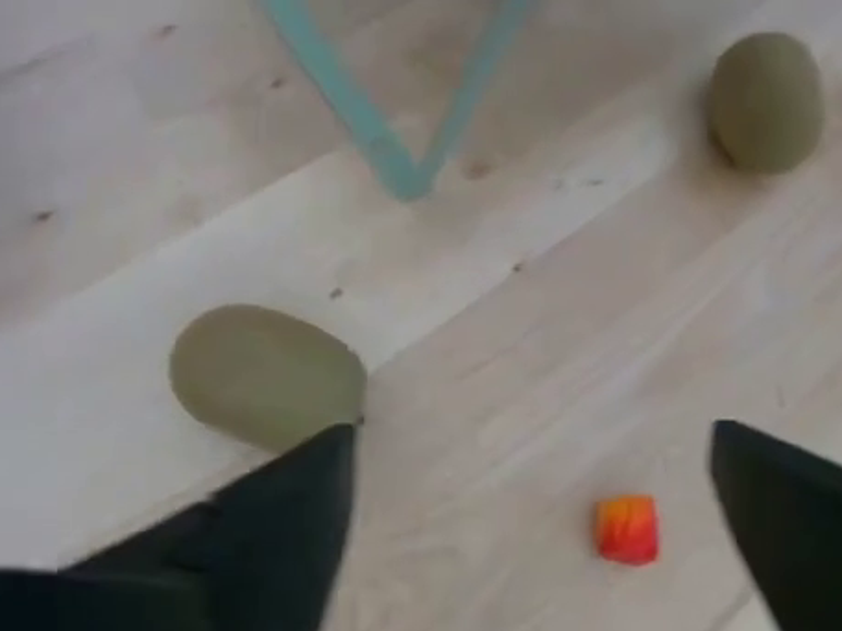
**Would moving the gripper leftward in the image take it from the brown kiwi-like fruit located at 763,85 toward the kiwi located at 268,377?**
yes

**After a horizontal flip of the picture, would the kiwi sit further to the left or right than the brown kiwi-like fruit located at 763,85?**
right

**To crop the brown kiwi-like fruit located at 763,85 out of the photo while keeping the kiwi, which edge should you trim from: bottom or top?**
top

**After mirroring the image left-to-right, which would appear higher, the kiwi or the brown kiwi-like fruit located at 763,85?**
the brown kiwi-like fruit

